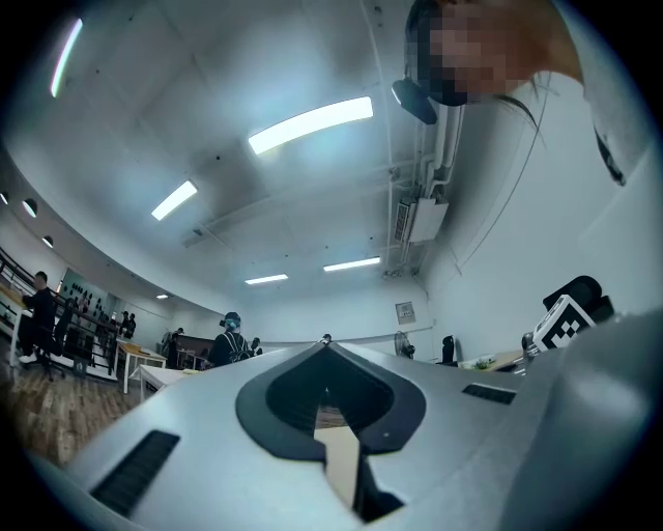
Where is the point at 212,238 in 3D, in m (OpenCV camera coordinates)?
(-2.840, -0.659, 3.215)

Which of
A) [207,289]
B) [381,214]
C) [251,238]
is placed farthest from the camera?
[207,289]

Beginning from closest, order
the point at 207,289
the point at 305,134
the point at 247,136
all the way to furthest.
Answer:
the point at 305,134 → the point at 247,136 → the point at 207,289

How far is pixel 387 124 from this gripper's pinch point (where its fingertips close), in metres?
2.027

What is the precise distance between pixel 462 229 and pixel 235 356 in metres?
3.545

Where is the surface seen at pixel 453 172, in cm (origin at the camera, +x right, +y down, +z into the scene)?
(201.0, -152.4, 195.2)

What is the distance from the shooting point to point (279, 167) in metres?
2.199

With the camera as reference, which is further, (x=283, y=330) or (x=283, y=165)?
(x=283, y=330)

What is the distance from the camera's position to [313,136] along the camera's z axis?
1.849 m

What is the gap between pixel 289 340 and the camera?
14.394 ft

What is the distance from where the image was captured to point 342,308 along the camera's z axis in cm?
442.8

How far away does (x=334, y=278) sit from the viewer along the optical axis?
16.068 feet

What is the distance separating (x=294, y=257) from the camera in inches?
161.20

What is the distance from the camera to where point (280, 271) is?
458.8 centimetres

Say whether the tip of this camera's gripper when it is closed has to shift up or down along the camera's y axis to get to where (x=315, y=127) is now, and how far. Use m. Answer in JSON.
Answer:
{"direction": "up", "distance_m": 1.331}

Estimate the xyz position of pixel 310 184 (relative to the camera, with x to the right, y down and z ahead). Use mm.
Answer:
(-343, -1357, 2421)

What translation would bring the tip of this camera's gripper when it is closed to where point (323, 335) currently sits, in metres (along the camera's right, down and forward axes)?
(-0.210, 1.948, 4.110)

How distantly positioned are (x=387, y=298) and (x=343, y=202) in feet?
9.519

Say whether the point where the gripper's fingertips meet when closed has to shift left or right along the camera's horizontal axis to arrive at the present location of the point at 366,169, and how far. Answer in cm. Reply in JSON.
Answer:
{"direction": "right", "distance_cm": 56.0}

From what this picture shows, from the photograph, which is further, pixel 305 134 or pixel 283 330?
pixel 283 330

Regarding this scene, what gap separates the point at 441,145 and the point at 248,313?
21.011ft

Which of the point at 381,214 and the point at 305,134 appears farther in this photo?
the point at 381,214

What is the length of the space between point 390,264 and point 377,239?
100.6cm

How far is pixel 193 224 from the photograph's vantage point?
2.875m

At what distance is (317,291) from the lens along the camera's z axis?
190.85 inches

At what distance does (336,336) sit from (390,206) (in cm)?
353.7

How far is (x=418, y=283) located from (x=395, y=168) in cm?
356.1
